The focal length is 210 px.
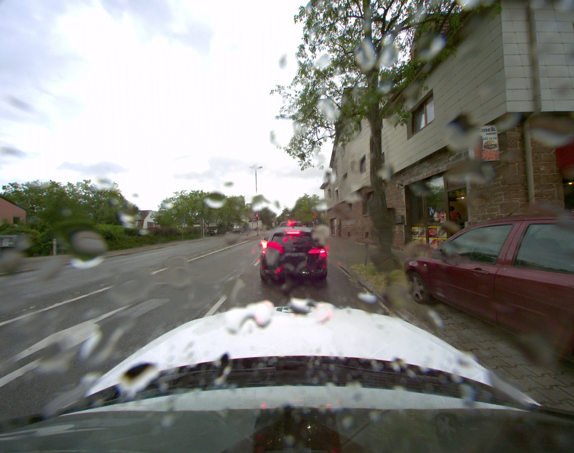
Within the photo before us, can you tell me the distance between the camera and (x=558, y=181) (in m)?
5.30

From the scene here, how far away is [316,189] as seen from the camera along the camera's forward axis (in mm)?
34970

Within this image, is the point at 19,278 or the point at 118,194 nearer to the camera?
the point at 19,278

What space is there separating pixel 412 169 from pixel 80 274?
1355cm

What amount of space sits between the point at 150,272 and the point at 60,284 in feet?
7.10

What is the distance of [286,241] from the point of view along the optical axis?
543 centimetres

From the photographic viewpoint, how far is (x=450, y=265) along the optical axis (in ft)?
10.1

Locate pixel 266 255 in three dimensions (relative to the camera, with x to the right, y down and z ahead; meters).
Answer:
(-0.63, 0.76, 5.45)

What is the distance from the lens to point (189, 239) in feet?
102

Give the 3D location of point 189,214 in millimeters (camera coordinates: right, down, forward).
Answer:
(-24266, -2547, 51106)

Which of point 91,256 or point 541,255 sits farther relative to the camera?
point 91,256

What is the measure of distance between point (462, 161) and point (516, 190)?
174cm

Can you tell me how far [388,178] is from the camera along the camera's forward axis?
36.8 ft

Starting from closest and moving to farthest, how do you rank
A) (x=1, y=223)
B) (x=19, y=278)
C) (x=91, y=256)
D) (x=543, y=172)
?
(x=543, y=172) → (x=19, y=278) → (x=91, y=256) → (x=1, y=223)

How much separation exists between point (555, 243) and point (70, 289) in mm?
9256

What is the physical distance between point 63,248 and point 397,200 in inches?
915

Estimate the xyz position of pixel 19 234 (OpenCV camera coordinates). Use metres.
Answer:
(-20.79, 0.70, 16.44)

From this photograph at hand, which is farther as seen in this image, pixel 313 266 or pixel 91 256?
pixel 91 256

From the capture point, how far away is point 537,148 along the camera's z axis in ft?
17.4

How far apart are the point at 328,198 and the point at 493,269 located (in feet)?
76.3

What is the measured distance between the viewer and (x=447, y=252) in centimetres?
320

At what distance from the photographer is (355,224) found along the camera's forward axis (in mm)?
16695

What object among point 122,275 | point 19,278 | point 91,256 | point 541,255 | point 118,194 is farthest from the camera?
point 118,194
